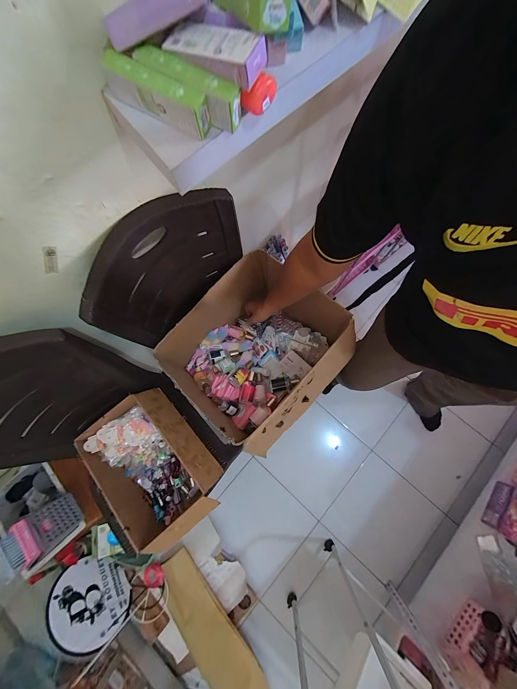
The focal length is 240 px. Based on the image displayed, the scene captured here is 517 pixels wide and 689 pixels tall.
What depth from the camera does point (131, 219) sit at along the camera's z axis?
1.551 ft

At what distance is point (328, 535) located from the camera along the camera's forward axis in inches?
42.75

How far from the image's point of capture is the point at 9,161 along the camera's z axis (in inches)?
12.11

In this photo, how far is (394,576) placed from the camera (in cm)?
100.5

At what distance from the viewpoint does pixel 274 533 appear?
1.09 metres

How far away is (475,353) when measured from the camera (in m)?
0.49

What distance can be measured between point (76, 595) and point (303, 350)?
1.18m

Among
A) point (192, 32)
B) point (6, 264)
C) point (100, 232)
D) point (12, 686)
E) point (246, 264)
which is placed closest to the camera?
point (192, 32)

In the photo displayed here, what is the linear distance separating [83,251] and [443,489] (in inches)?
62.37

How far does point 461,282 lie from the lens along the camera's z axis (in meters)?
0.48

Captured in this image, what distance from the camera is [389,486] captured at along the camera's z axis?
1.17 metres

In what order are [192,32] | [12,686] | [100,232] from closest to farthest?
[192,32] → [100,232] → [12,686]

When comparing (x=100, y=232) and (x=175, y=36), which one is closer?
(x=175, y=36)

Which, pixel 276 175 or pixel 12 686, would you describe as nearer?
pixel 276 175

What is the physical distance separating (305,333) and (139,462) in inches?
24.64

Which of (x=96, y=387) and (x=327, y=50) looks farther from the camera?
(x=96, y=387)

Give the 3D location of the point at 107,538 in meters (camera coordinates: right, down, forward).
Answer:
(-0.602, 0.775, 0.972)

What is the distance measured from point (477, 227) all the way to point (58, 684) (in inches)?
63.77

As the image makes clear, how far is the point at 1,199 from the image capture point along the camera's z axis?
0.33 m

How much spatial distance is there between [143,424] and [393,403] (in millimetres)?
1142

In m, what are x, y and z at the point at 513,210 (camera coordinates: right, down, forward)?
(0.430, -0.226, 0.412)

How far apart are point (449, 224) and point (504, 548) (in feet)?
4.02

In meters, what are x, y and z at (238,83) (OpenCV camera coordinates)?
(-0.022, -0.290, 0.271)
